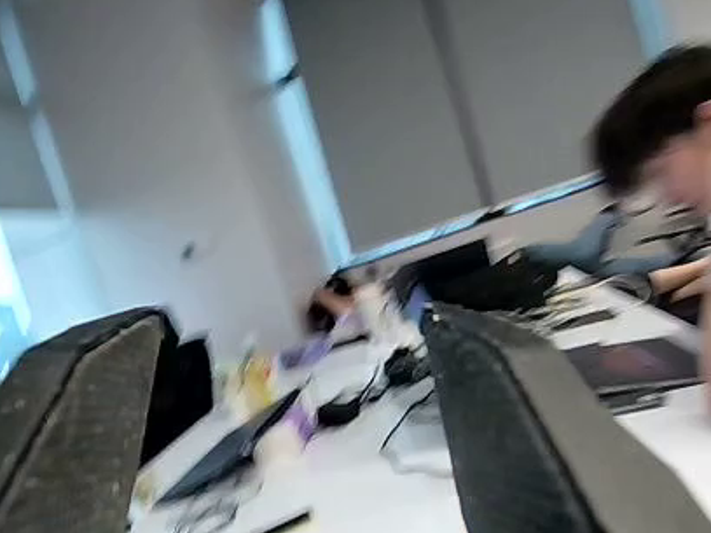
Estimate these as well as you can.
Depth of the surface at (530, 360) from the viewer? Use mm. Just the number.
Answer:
73
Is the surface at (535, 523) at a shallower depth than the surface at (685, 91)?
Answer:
yes
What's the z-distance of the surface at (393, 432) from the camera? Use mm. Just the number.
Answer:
846
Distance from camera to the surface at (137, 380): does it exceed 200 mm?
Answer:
no
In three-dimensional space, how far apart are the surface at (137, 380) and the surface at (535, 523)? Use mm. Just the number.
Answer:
63
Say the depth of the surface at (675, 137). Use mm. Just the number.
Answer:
756
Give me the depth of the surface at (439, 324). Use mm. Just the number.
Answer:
91
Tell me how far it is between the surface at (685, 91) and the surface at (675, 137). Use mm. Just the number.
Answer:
58
